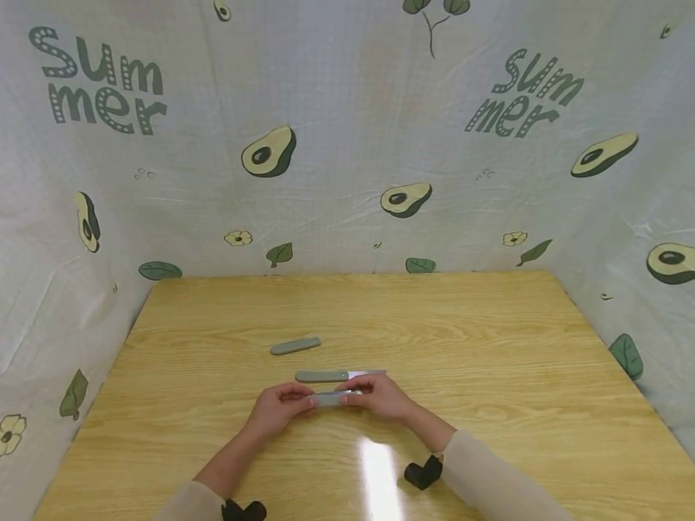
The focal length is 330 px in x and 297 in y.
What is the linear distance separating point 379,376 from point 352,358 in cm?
11.7

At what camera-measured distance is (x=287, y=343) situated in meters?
0.683

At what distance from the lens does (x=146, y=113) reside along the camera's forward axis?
1.598 ft

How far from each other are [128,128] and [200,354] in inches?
17.87

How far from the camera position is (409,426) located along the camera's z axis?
1.598 ft

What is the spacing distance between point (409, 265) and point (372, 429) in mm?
415

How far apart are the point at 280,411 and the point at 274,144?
46.6 cm

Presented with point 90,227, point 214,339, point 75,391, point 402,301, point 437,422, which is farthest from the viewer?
point 402,301

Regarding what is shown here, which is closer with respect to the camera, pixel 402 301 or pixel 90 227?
pixel 90 227

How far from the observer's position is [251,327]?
0.713 meters

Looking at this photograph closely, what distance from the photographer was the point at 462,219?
2.355 feet

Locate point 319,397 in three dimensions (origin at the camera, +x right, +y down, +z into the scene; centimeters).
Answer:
(-4.6, 24.9, 54.0)

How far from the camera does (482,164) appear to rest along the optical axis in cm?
59.7

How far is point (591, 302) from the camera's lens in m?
0.729

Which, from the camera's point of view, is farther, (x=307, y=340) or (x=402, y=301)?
(x=402, y=301)

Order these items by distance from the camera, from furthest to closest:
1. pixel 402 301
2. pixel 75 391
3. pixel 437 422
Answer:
pixel 402 301 > pixel 75 391 > pixel 437 422

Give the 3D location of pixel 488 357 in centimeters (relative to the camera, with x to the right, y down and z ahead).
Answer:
(28.8, 22.0, 67.3)

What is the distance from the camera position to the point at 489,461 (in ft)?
1.407

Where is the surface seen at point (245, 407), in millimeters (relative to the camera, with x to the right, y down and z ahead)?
(-179, 286, 582)

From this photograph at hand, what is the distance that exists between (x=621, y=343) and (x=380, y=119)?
26.62 inches

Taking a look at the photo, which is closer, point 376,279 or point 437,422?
point 437,422

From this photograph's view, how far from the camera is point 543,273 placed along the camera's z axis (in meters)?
0.880

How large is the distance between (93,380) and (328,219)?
52.2cm
